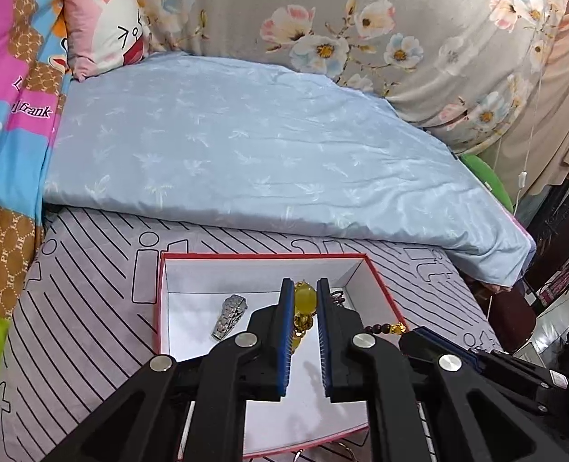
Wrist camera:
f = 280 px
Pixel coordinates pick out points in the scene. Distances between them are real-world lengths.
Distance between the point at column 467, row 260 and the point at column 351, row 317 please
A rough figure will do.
563 millimetres

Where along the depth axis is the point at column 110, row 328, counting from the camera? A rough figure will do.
229 millimetres

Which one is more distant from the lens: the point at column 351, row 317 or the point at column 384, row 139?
the point at column 384, row 139

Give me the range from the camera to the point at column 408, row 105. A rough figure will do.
1041 millimetres

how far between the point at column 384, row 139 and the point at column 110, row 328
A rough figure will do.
834 millimetres

